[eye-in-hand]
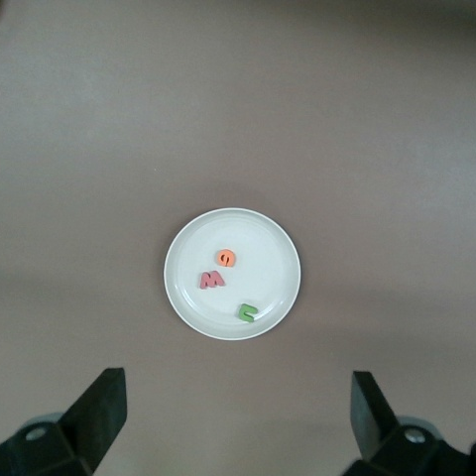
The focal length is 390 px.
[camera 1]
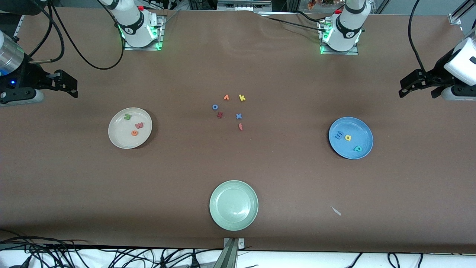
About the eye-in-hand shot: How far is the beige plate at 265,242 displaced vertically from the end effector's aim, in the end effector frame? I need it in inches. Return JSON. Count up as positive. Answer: {"up_in": 0.3}
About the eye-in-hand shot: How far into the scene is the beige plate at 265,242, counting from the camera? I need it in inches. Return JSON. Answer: {"estimate_in": 22.6}
